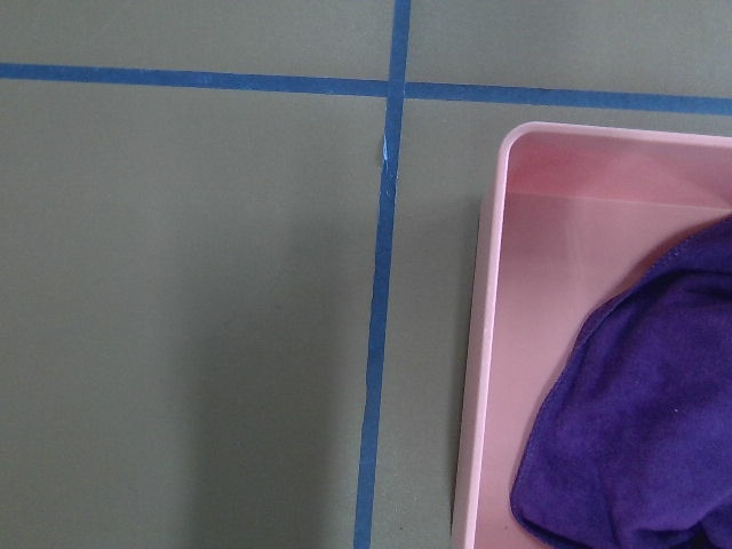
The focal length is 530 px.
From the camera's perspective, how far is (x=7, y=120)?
0.341m

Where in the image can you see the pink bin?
(491,344)

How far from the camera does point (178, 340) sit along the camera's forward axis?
334 millimetres

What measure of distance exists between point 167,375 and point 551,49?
312mm

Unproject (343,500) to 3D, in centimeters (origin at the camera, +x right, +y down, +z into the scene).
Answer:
(-1.5, 14.1, 32.7)

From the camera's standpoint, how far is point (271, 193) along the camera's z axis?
331 mm

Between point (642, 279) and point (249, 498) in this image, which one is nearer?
point (642, 279)

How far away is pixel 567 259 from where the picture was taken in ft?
1.038

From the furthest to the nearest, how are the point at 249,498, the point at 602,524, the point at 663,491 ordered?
the point at 249,498 > the point at 602,524 > the point at 663,491

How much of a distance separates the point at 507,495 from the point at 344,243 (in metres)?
0.182

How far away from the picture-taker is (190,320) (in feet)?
1.094

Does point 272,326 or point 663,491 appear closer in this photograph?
point 663,491

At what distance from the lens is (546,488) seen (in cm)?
30.8

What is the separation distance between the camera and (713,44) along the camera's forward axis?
31.5 centimetres

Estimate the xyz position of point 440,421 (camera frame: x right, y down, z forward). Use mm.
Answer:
(45, 91, 324)

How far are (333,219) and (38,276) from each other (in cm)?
19.4

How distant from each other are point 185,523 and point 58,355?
13.4 cm

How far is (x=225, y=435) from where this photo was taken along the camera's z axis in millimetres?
332
